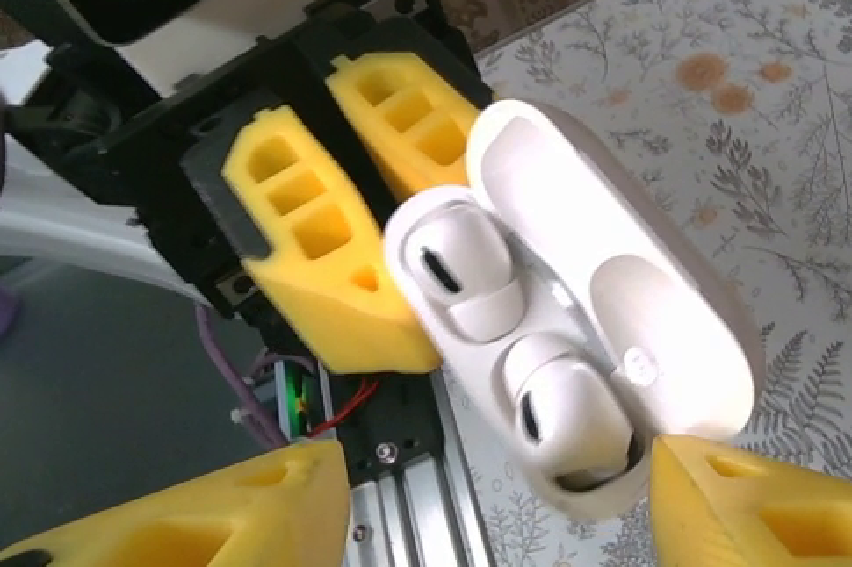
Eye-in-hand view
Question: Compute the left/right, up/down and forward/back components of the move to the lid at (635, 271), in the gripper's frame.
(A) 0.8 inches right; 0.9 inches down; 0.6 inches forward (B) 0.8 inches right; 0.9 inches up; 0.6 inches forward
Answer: (B)

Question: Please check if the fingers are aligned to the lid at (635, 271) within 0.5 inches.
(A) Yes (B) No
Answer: (B)

